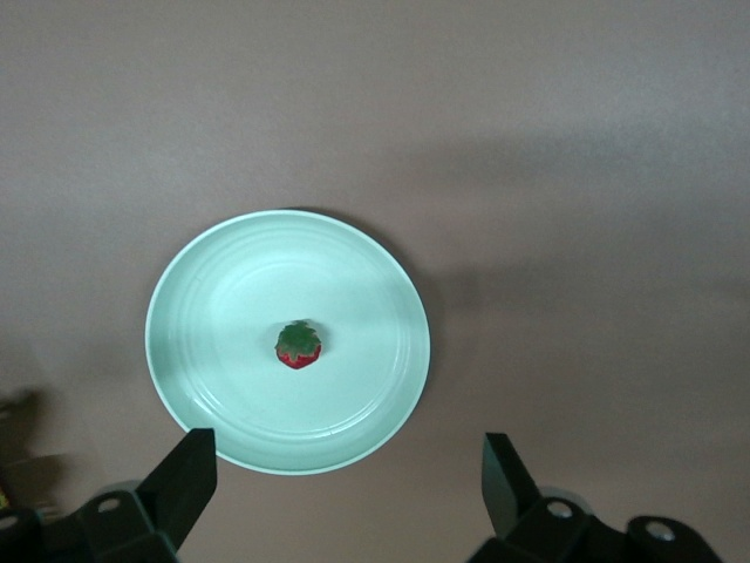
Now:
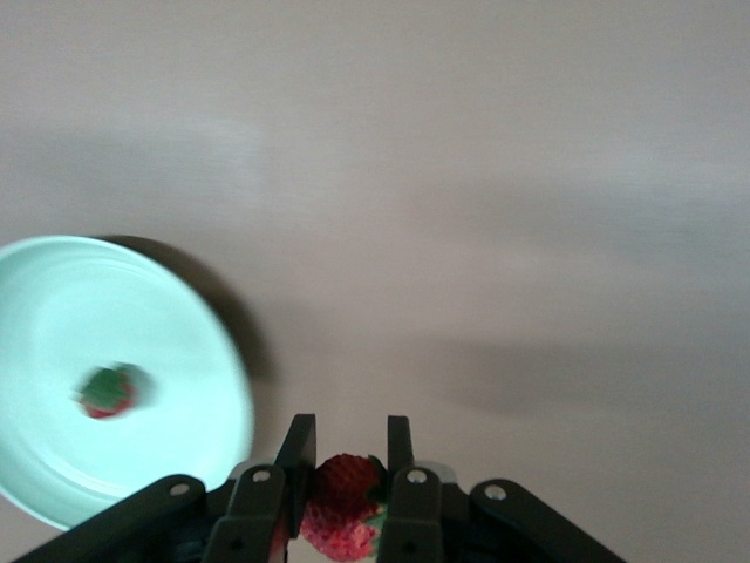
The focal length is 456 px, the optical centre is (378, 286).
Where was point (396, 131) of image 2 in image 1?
[503, 70]
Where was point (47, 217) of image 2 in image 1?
[212, 210]
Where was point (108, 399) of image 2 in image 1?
[306, 346]
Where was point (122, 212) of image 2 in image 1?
[280, 190]
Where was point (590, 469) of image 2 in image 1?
[696, 309]
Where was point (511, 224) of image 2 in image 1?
[605, 125]
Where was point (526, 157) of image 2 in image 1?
[608, 68]
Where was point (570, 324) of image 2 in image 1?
[662, 194]
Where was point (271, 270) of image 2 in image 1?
[417, 208]
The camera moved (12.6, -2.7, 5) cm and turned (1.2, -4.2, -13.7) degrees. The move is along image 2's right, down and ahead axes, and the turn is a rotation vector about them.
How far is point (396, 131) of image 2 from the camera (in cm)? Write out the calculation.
Match in image 1: (503, 70)
Lens distortion: small
Corrected for the turn = (503, 70) rotated by (-1.2, 4.2, 13.7) degrees = (586, 116)
Shift in x = 586 - 396 = 190 px
Pixels from centre = 586 - 378 = 208 px
Depth = (focal length * move right - pixels from centre * move ahead) / shift = (456 * 12.6 - 208 * 5) / 190 = (5745.6 - 1040) / 190 = 4705.6 / 190 = 24.8 cm
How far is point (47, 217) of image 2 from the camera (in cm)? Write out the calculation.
Match in image 1: (212, 210)
Lens distortion: small
Corrected for the turn = (212, 210) rotated by (-1.2, 4.2, 13.7) degrees = (270, 189)
Shift in x = 270 - 47 = 223 px
Pixels from centre = 270 - 378 = -108 px
Depth = (focal length * move right - pixels from centre * move ahead) / shift = (456 * 12.6 - (-108) * 5) / 223 = (5745.6 - (-540)) / 223 = 6285.6 / 223 = 28.2 cm
